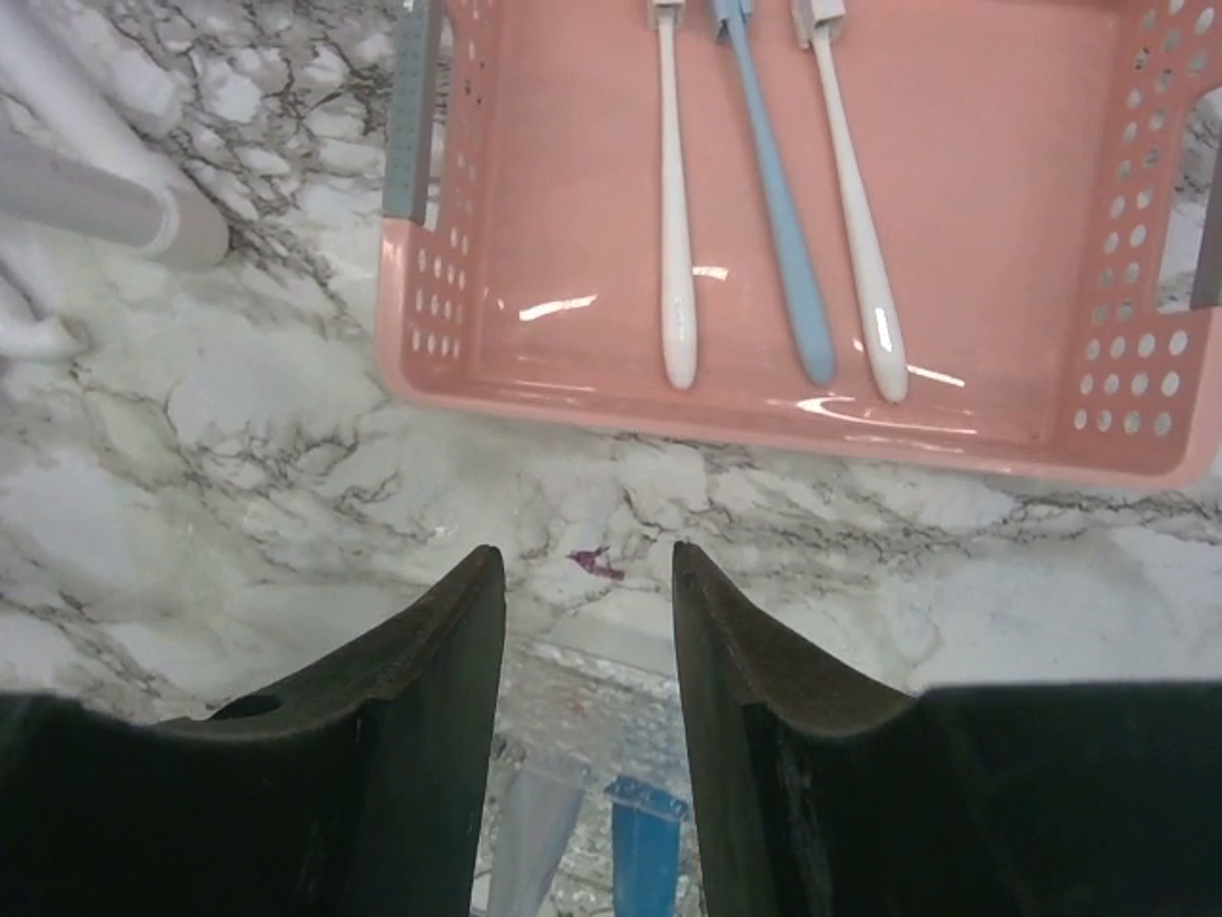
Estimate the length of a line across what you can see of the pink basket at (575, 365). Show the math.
True span: about 29.5 cm
Opposite edges: (380, 243), (1163, 243)
Span in the image = 1163 - 380 = 783 px
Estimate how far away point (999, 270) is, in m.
0.328
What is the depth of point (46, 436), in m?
0.362
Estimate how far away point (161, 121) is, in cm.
34.5
